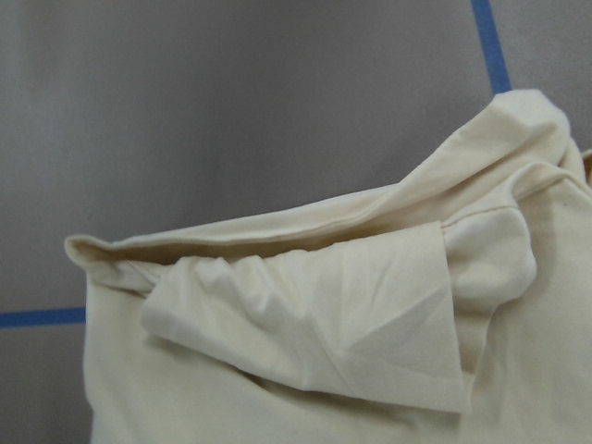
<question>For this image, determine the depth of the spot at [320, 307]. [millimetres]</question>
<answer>203</answer>
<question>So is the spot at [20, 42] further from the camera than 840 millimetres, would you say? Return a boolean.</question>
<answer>false</answer>
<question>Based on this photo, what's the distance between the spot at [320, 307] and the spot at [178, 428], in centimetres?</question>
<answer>9.5</answer>
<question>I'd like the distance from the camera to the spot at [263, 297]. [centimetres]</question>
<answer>20.9</answer>
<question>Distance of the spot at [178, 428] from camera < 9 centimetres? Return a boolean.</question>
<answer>false</answer>
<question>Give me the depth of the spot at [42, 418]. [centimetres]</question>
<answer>25.2</answer>
